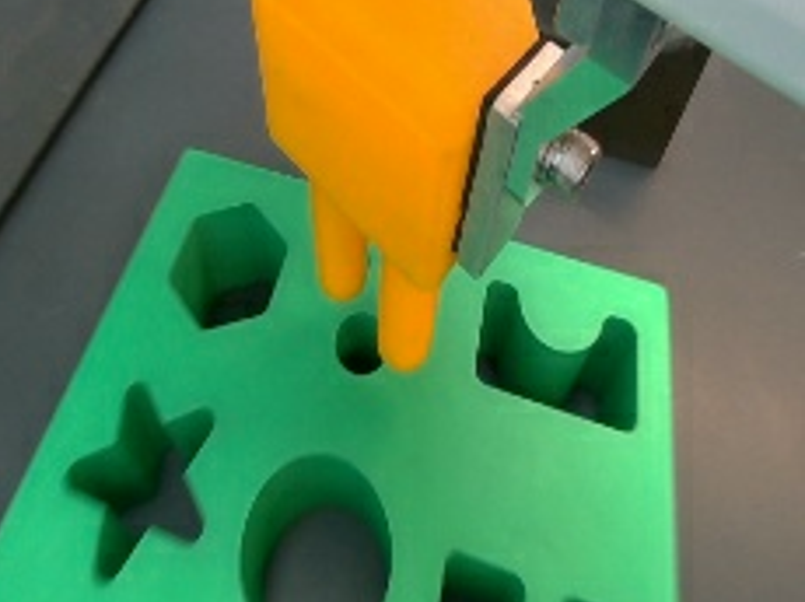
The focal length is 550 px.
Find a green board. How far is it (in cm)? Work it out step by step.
Pixel: (523, 477)
Edges: (54, 423), (670, 423)
Size in the image = 670 - 54 = 616 px
Actual size ≈ 23.5 cm
Depth = focal length * actual size / size in the image = 550 * 23.5 / 616 = 21.0 cm
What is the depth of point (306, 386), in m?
0.216
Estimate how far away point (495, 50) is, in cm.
11.9
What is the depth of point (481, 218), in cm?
12.2
